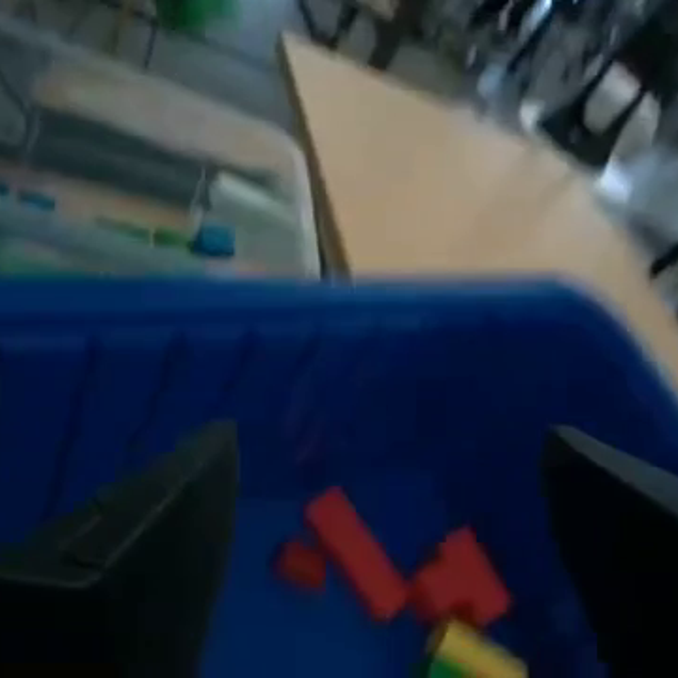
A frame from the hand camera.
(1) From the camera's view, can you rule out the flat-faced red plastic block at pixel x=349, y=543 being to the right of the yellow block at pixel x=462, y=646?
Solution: yes
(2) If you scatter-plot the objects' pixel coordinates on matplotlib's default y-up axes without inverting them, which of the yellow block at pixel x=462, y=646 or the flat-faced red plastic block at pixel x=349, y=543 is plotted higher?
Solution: the yellow block
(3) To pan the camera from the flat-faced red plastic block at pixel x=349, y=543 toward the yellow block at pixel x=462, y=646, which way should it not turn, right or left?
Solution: left
